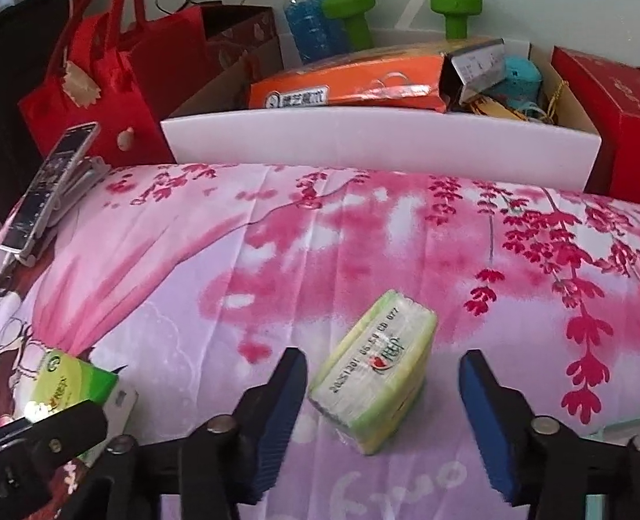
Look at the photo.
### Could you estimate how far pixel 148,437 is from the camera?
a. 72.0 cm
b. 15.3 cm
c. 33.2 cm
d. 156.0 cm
b. 15.3 cm

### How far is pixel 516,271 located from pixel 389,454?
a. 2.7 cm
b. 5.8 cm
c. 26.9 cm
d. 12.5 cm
d. 12.5 cm

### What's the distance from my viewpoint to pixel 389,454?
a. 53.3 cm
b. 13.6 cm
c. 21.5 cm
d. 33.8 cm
b. 13.6 cm

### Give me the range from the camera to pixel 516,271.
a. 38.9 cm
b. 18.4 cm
b. 18.4 cm

